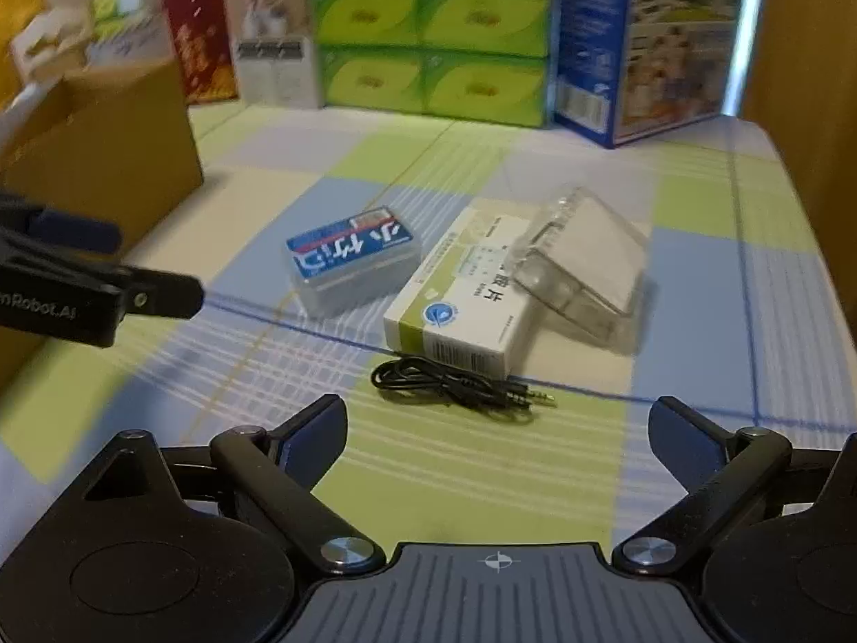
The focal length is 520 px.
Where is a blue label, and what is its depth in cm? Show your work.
Pixel: (353, 253)
Edge pixels: (293, 261), (399, 221)
Span in pixels = sqrt((399 - 293)^2 + (261 - 221)^2) = 113 px
Real span ≈ 7.3 cm
Distance = focal length * real span / span in pixels = 520 * 7.3 / 113 = 33.6 cm
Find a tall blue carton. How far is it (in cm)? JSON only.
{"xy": [657, 2], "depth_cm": 41.3}
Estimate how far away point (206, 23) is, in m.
0.514
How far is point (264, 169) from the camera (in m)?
0.452
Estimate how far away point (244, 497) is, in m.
0.070
